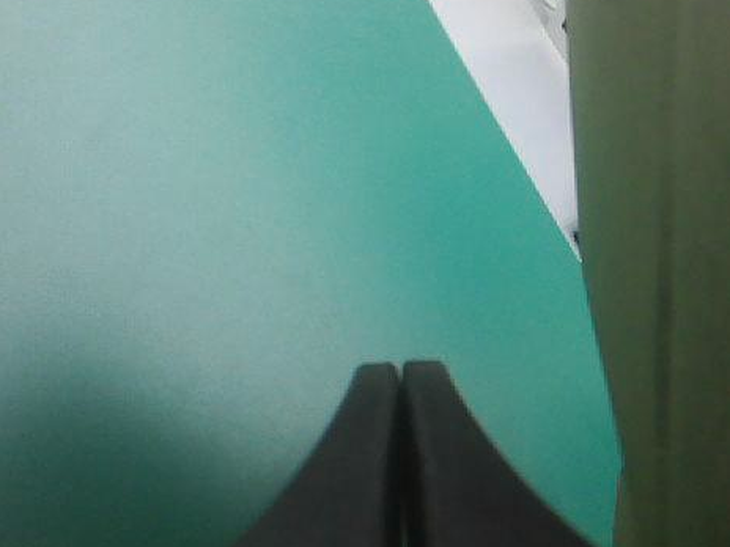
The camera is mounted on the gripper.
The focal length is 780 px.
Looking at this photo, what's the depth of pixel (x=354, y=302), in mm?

553 millimetres

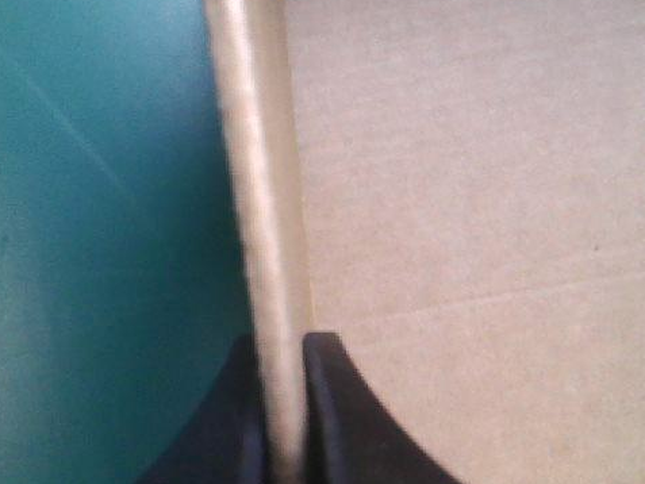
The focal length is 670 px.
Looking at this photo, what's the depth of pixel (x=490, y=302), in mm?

194 millimetres

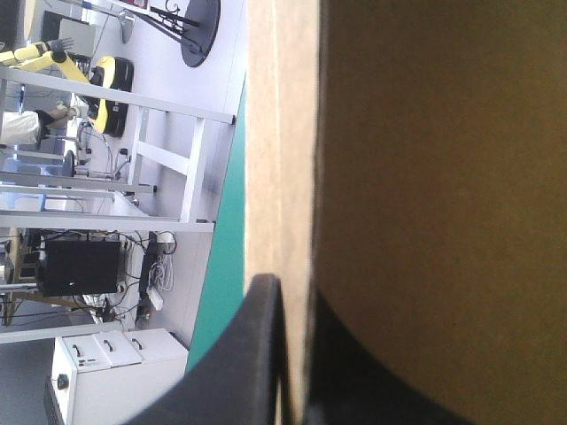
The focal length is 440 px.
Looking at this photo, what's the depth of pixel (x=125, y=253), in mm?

2534 millimetres

